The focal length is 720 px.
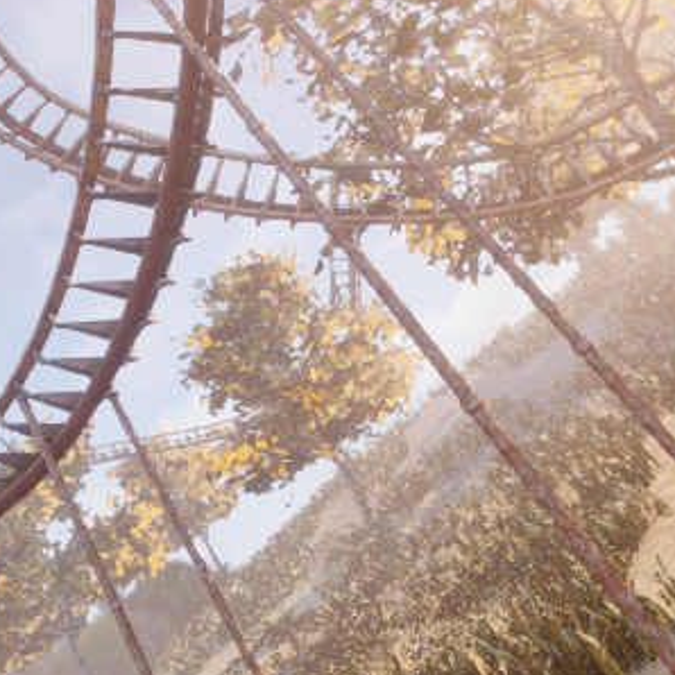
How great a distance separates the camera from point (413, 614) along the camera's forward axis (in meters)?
27.2

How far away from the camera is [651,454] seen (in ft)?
80.6

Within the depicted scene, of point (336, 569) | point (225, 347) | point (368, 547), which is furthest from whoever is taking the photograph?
point (336, 569)

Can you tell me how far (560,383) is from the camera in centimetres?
3993

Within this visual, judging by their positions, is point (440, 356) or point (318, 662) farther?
point (318, 662)

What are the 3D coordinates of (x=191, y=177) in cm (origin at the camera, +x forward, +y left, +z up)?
(1260, 267, 291)

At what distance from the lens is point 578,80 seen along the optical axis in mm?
26842

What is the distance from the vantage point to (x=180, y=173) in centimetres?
1112

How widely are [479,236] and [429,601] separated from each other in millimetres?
21286

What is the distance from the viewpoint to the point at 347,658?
27070mm

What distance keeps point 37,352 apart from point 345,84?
7205mm

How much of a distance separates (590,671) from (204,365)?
2579 cm

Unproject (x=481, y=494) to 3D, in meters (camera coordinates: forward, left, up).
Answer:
(36.52, -6.34, -7.07)

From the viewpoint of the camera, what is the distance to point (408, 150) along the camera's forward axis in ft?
31.5

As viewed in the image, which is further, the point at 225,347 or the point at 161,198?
the point at 225,347

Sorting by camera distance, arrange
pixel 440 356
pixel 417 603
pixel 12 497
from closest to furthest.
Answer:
1. pixel 440 356
2. pixel 12 497
3. pixel 417 603

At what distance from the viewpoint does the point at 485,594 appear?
2425 cm

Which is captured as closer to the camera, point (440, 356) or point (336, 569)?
point (440, 356)

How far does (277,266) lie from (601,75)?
17.8 meters

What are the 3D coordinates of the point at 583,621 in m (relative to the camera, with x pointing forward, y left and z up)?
(16.37, -4.74, -5.57)

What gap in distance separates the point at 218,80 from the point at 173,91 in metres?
2.52

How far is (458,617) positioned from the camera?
79.2 ft

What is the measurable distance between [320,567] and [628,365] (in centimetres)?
2410
